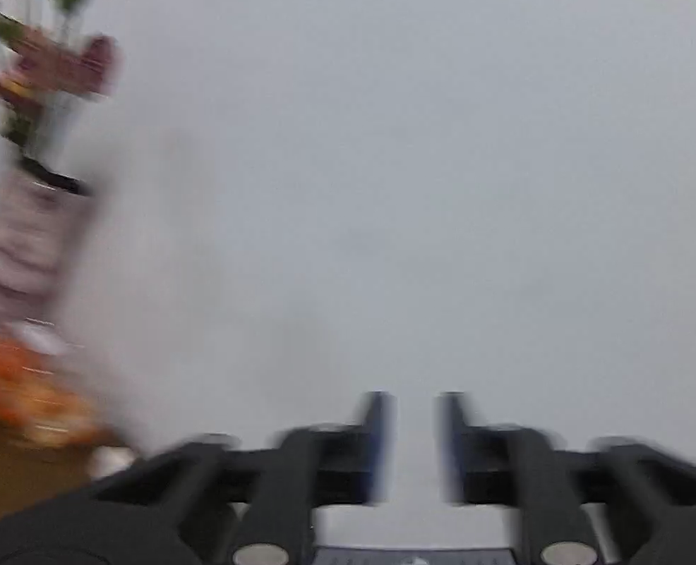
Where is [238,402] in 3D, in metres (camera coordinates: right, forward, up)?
(-0.133, 0.608, -0.142)

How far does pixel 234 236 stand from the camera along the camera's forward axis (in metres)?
0.616

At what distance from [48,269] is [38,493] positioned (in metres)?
0.320

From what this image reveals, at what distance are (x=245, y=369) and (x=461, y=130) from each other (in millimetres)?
367

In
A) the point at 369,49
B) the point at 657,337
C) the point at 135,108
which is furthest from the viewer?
the point at 135,108

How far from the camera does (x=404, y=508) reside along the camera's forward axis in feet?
1.816

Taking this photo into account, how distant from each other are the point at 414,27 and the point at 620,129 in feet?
0.866

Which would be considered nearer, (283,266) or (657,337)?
(657,337)

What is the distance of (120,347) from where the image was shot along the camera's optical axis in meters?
0.654

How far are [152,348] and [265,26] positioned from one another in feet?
1.423

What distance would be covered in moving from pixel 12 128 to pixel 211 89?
266 millimetres

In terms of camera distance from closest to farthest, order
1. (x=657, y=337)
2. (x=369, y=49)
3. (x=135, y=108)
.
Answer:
(x=657, y=337), (x=369, y=49), (x=135, y=108)

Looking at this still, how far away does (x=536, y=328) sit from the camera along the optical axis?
0.519 m

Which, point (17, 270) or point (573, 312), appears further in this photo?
point (17, 270)

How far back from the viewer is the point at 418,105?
55.8 centimetres

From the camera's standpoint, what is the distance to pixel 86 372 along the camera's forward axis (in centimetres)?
60.4

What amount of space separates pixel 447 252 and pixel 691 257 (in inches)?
10.54

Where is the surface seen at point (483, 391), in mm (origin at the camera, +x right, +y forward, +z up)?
(142, 534, -116)

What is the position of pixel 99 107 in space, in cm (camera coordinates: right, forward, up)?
(-37.2, 68.2, 25.1)

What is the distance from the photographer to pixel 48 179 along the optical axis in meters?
0.574

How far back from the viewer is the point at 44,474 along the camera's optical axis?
440 millimetres

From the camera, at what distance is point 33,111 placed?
1.742ft
